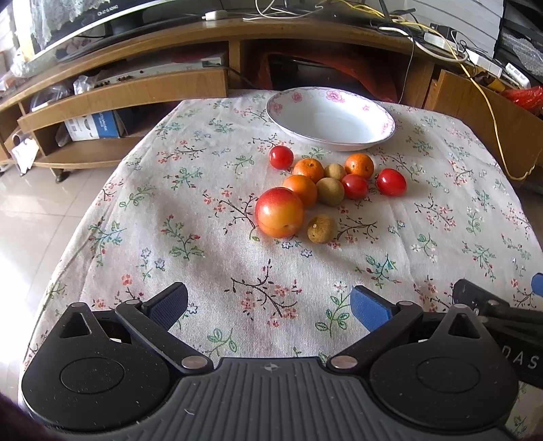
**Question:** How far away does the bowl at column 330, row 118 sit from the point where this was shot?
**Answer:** 357mm.

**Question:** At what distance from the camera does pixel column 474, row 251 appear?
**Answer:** 211mm.

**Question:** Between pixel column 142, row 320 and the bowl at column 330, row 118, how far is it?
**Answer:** 371mm.

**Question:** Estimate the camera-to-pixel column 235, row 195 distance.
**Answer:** 259mm.

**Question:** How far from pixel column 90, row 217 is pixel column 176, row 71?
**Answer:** 328mm.

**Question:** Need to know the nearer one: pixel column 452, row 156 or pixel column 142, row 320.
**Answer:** Pixel column 142, row 320.

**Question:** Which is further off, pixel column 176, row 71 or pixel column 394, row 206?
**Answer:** Pixel column 176, row 71.

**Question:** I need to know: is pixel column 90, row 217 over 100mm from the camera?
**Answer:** Yes.

